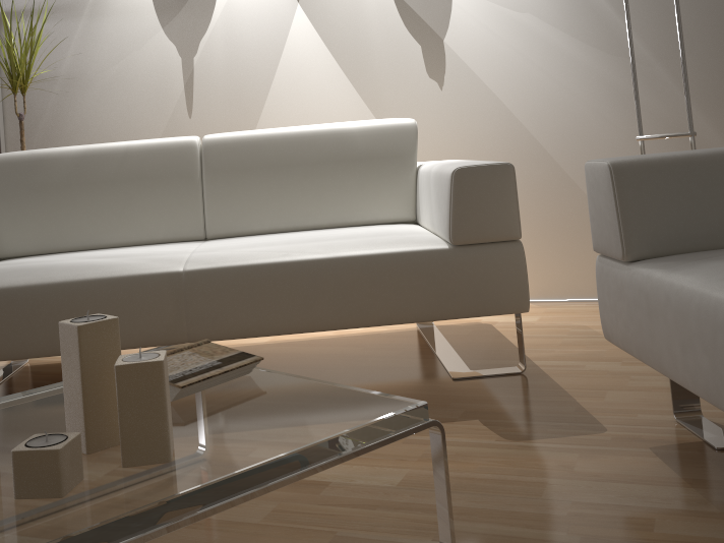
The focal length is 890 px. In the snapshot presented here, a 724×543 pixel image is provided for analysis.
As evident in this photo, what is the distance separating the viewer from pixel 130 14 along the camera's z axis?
13.1 ft

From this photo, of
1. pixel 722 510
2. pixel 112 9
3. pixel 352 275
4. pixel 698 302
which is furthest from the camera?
pixel 112 9

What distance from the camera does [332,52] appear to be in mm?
3672

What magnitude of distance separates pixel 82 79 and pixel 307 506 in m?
3.02

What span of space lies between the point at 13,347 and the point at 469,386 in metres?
1.18

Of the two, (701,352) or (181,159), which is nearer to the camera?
(701,352)

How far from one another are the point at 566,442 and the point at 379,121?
4.45ft

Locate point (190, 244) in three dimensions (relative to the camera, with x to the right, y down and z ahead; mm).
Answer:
(-525, -81, 2740)

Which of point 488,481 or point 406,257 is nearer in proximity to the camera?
point 488,481

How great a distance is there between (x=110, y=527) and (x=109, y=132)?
333cm

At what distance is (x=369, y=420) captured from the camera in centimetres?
137

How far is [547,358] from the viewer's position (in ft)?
8.80

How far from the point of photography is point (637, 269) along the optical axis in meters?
1.77

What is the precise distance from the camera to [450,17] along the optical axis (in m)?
3.47

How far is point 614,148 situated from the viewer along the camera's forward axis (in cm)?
334

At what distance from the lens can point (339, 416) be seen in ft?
4.60

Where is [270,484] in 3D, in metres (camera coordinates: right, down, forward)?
(-0.12, 0.27, 1.24)

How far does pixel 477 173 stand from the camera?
7.60 feet

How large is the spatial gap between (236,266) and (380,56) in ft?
5.25

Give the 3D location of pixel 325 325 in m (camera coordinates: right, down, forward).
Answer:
(-0.09, 0.13, 2.34)

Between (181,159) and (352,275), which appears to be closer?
(352,275)

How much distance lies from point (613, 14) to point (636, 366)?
1.41m

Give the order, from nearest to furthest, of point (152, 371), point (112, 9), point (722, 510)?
point (152, 371) → point (722, 510) → point (112, 9)
